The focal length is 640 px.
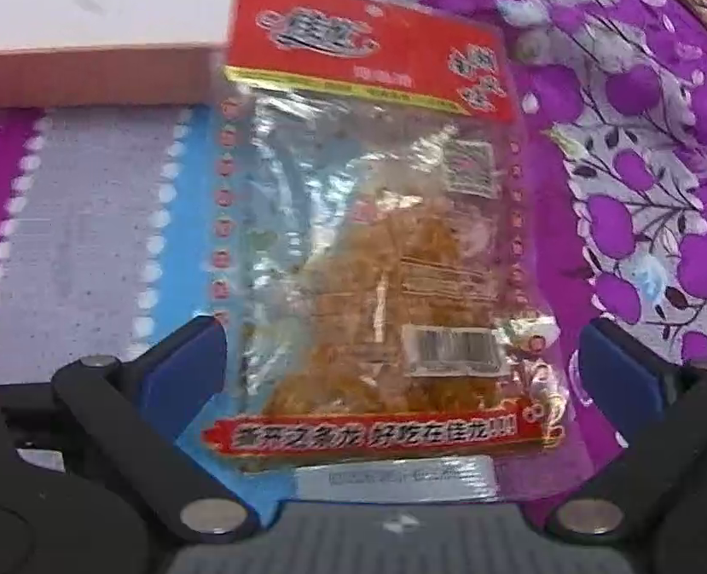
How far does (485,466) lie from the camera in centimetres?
17.0

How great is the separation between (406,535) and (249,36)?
0.558 feet

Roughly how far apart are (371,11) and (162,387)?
6.22 inches

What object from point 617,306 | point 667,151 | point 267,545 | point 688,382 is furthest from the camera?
point 667,151

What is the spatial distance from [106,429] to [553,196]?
0.18 meters

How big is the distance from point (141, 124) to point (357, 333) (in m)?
0.11

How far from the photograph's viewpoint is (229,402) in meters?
0.17

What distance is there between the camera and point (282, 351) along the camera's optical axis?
17.1 cm

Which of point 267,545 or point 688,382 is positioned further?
point 688,382

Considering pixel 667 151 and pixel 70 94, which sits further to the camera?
pixel 667 151

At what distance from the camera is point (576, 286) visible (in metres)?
0.20

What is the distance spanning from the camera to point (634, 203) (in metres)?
0.22

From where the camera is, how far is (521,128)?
0.22m

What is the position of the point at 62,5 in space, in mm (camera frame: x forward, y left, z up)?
(236, 129, 116)

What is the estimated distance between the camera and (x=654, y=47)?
250mm

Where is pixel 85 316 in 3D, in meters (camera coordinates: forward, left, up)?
(0.181, 0.081, -0.011)

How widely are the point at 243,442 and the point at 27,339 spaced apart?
7.4 cm

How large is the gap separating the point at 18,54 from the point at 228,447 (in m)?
0.14

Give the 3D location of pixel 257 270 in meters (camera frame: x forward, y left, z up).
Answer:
(0.176, 0.027, 0.004)

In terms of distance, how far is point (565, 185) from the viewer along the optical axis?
21.8 cm

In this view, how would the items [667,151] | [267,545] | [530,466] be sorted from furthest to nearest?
[667,151] → [530,466] → [267,545]

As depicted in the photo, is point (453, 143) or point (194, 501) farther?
point (453, 143)

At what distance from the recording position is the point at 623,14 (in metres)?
0.27
